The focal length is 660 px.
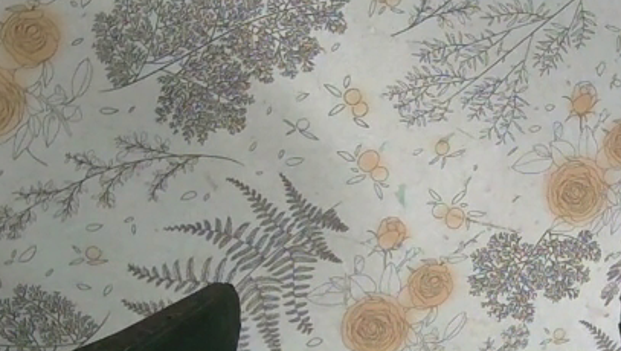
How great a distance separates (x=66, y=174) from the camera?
1.234 ft

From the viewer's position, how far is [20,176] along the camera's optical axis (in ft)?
1.233

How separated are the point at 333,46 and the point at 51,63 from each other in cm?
14.4

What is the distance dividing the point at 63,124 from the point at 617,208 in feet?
1.044

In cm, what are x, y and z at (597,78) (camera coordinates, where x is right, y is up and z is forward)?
(17.2, 5.9, 37.3)

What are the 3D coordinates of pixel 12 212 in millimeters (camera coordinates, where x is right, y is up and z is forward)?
(-152, -20, 378)

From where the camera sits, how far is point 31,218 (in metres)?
0.378

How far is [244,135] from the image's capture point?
374mm

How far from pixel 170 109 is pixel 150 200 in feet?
0.166

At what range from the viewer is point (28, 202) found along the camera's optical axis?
377 millimetres

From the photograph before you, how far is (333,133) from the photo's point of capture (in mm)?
375

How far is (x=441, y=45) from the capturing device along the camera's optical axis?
370mm

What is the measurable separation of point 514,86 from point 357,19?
0.322 ft

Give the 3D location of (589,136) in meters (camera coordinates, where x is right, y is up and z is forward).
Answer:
(0.169, 0.024, 0.376)

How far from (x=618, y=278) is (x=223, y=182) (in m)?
0.247

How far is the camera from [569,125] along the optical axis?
0.375 meters

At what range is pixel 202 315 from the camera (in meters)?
0.129

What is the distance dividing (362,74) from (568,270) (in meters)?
0.174
